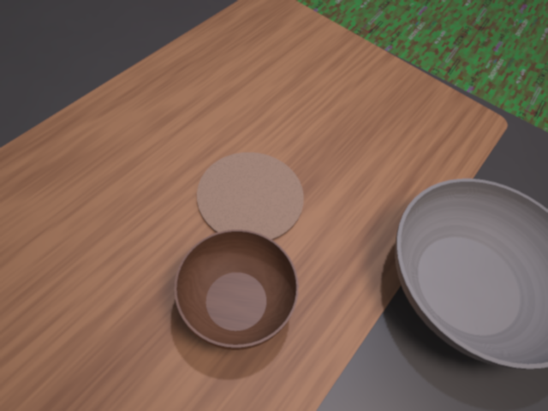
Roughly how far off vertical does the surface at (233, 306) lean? Roughly 90 deg
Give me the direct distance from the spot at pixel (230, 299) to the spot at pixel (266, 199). Roughly 10.0 centimeters
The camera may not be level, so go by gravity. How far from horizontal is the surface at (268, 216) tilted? Roughly 0 deg
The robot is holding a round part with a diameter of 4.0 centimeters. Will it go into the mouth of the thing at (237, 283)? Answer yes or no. Yes
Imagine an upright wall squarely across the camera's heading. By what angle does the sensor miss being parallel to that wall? Roughly 58 deg
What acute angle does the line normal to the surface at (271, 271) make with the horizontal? Roughly 41 deg
